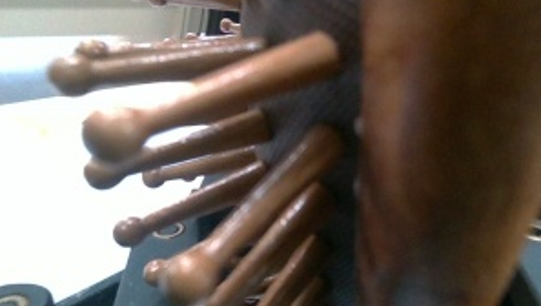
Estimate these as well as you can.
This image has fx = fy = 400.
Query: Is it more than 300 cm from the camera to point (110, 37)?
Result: No.
